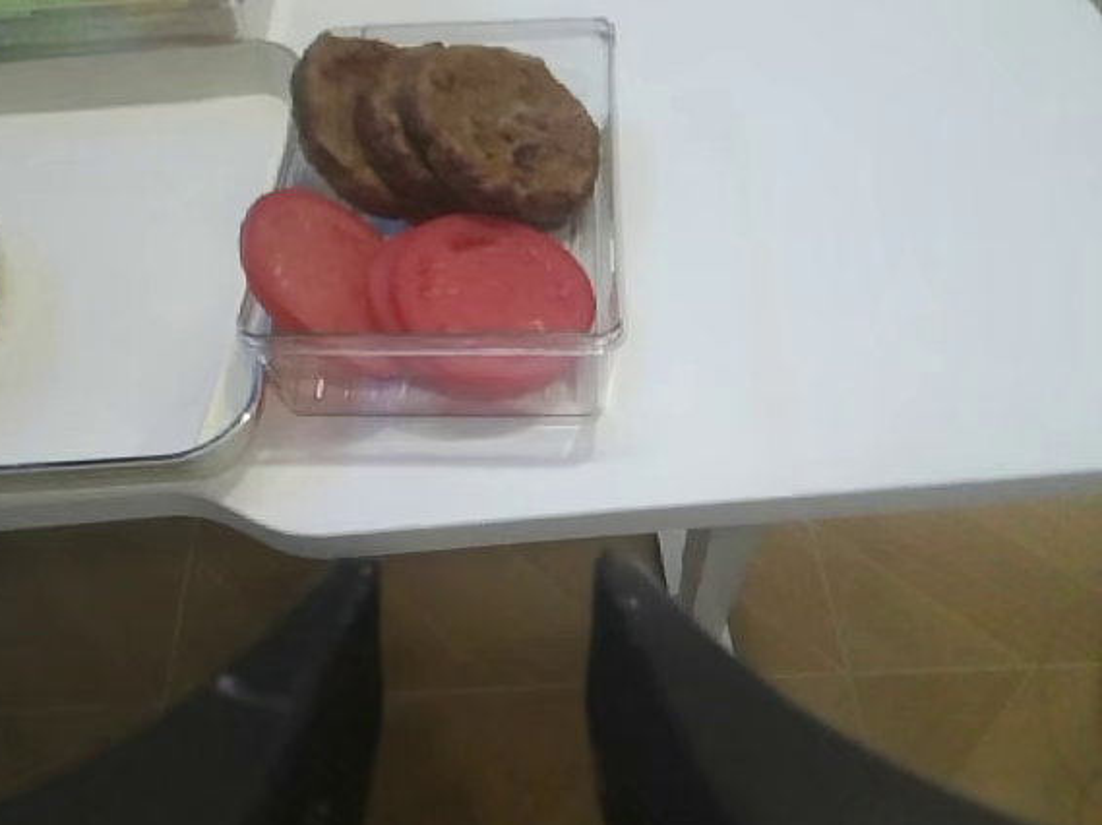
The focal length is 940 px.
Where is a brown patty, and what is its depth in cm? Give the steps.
Location: (502, 130)
Edge pixels: (428, 52), (573, 208)
Apparent size = √((573 - 428)² + (208 - 52)²) = 213 px
Actual size ≈ 8.5 cm
Distance from the camera = focal length × actual size / apparent size = 940 × 8.5 / 213 = 37.5 cm
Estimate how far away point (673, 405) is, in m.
0.358
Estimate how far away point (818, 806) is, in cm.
6.3
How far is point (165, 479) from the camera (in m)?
0.335
